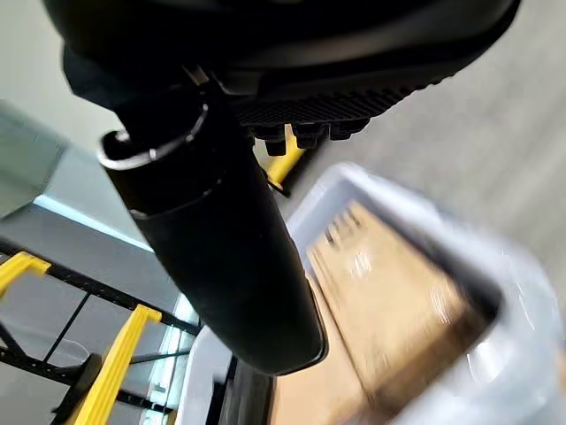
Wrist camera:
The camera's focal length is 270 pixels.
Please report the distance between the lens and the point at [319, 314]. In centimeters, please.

Around 10 cm.

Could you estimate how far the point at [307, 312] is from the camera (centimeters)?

Around 9 cm.

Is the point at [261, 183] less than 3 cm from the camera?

No.

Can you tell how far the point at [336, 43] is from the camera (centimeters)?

Around 5 cm.

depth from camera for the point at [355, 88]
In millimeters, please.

Around 61 mm.

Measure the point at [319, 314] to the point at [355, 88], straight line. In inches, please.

Around 3 in.

